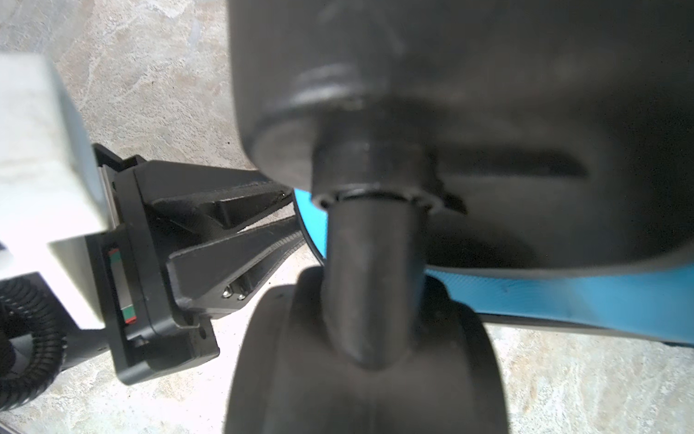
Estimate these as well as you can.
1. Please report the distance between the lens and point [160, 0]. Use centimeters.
30.4 centimeters
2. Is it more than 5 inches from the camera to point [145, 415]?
yes
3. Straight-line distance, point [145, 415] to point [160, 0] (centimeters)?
36.3 centimeters
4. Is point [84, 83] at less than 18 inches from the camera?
yes
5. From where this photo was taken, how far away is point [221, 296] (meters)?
0.140 meters
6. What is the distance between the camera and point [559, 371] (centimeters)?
23.5 centimeters
